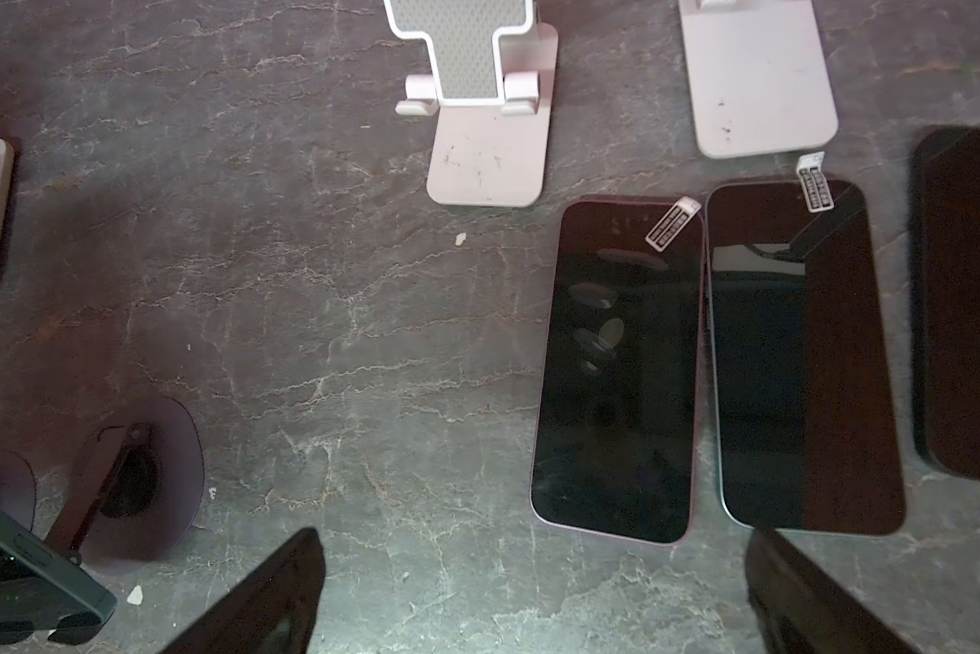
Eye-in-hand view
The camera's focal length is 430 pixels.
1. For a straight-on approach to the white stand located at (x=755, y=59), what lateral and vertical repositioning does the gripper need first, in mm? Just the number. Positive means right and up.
118, 98
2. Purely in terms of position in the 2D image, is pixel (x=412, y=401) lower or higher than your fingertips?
higher
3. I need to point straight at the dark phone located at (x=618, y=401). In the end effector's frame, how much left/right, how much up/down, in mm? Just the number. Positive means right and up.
41, -35
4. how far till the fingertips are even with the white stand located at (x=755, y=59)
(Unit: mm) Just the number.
198
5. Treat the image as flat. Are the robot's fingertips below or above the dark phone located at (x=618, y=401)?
below
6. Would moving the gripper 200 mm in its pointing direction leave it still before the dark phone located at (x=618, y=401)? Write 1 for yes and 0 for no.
0
